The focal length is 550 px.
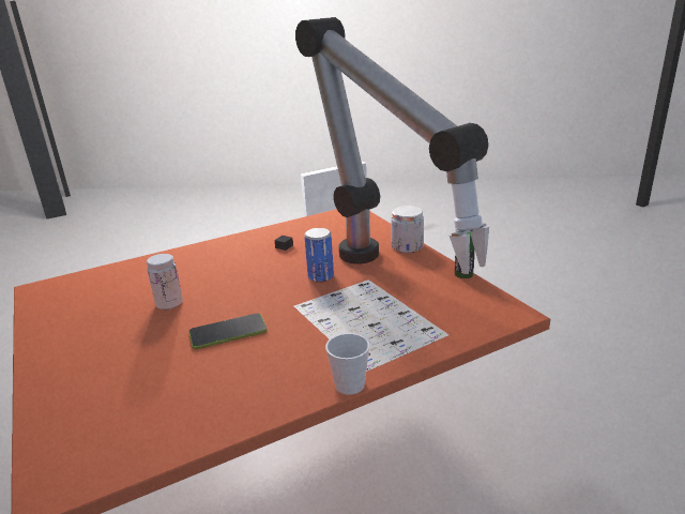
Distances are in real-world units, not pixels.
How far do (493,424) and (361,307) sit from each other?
0.77m

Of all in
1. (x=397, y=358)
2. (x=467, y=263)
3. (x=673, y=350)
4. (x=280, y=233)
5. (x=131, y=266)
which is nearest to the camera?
(x=397, y=358)

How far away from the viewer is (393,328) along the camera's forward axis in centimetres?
118.0

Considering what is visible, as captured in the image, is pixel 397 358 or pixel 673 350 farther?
pixel 673 350

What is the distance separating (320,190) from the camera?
273.8 centimetres

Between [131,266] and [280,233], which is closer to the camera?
[131,266]

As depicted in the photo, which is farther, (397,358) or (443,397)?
(443,397)

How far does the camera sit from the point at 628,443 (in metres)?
1.65

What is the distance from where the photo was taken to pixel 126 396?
40.27 inches

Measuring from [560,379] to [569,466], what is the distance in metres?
0.39

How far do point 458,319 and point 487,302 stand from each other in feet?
0.33

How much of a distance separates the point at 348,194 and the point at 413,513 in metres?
0.86

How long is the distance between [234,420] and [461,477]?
2.885 ft

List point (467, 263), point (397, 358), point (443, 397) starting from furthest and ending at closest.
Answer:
point (443, 397) > point (467, 263) > point (397, 358)

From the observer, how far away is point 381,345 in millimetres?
1127

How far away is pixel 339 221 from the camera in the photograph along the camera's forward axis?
1726mm

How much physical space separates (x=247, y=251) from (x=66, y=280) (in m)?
0.48

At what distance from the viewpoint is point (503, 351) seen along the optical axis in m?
2.08

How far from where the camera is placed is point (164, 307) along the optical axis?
1.29m

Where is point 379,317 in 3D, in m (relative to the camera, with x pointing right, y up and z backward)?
(0.081, -0.133, -1.220)

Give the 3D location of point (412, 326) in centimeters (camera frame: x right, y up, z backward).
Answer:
(15.0, -14.7, -118.3)

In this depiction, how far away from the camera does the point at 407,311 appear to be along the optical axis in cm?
123.8

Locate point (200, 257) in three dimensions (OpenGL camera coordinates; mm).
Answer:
(-394, -1, -1541)
